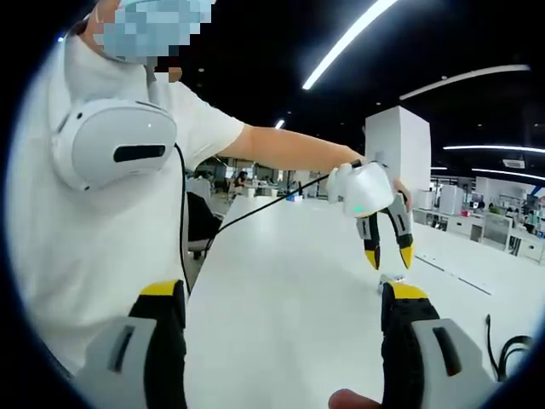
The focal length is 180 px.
- Looking at this photo, what's the depth of point (278, 320)?
(A) 7.9 inches
(B) 4.0 inches
- A
- I want to know how far point (351, 63) is from the camera.
(A) 162.6 inches
(B) 75.4 inches
- B
- How far away from the viewer does point (378, 152) sit?
(A) 50.0 inches
(B) 121.5 inches
(C) 77.9 inches
(D) 189.4 inches
- B
- How far is point (316, 228) from me, looking through this camera?
(A) 8.5 inches
(B) 27.7 inches
(C) 15.3 inches
- B
- What's the distance between point (351, 63) and point (378, 152)?
(A) 71.6 inches
(B) 148.9 inches
- A
- Point (332, 146) and point (315, 164): distance?
(A) 6.7 inches
(B) 3.7 inches
(C) 2.1 inches
- C
- Could you tell me how far apart point (278, 320) and point (248, 266) really are?
(A) 6.5 inches
(B) 3.1 inches
- A
- Distance of point (332, 146) from the lens?
(A) 14.1 inches
(B) 9.0 inches
- A
